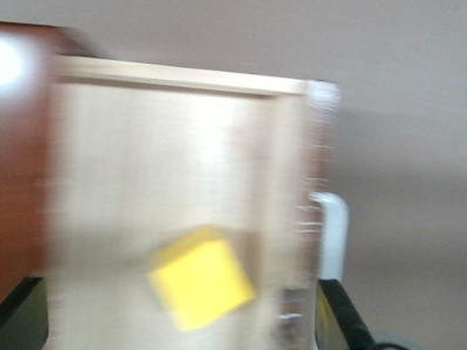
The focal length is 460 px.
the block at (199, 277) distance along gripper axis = 13 centimeters
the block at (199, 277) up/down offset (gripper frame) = down by 5 centimeters
